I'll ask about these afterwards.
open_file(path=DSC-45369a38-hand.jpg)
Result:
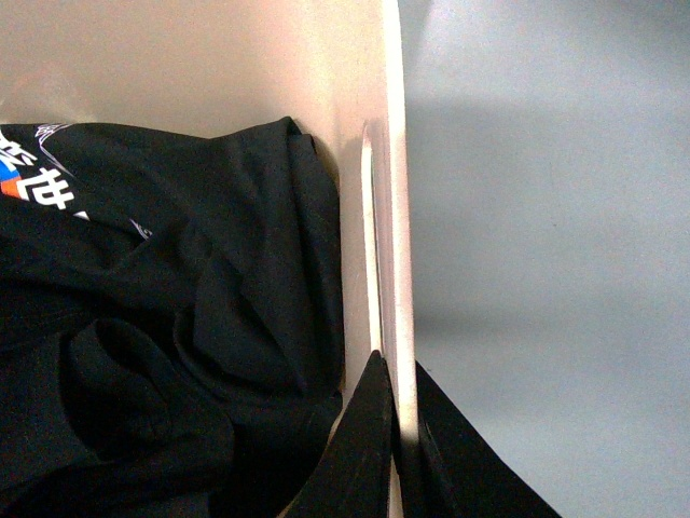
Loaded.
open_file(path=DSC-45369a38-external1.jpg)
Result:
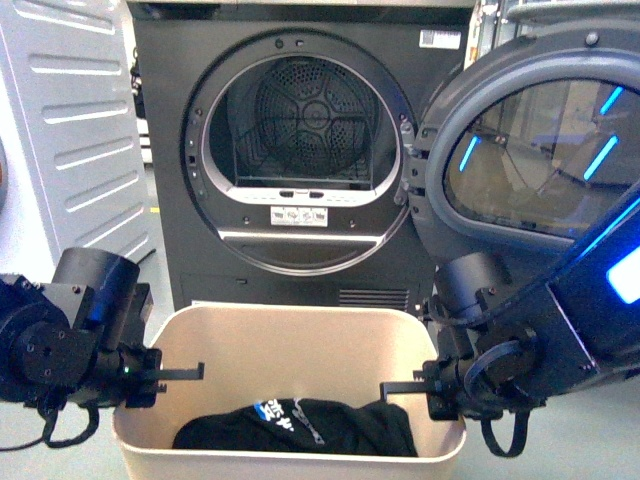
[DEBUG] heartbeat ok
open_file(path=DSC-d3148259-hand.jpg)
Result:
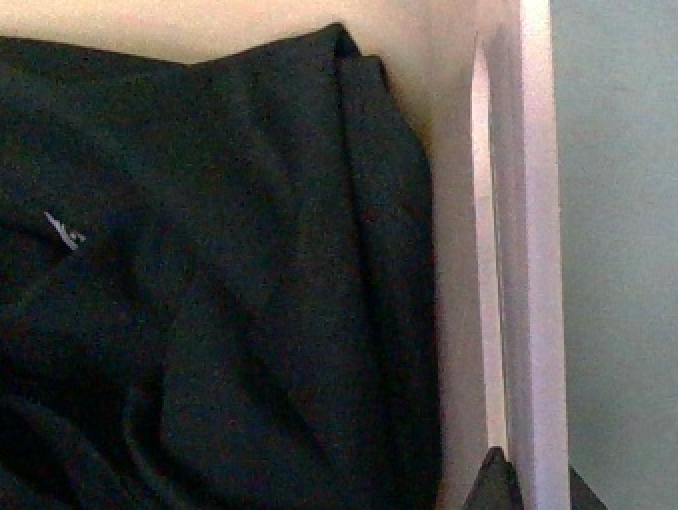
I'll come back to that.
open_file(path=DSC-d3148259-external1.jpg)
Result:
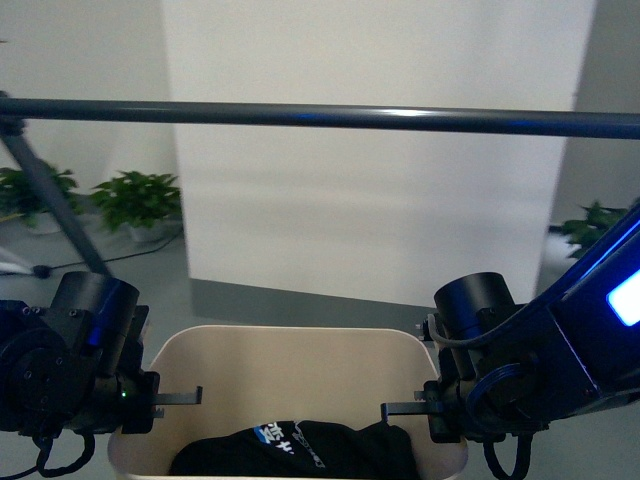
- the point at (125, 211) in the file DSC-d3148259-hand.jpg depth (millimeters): 245
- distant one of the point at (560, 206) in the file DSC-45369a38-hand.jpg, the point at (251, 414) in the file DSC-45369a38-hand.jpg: point at (560, 206) in the file DSC-45369a38-hand.jpg
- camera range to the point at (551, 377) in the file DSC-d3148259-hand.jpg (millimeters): 76
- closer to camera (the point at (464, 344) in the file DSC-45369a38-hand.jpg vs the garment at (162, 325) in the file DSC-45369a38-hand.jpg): garment at (162, 325) in the file DSC-45369a38-hand.jpg
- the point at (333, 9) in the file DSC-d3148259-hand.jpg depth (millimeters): 229
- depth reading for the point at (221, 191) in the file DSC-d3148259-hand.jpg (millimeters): 223
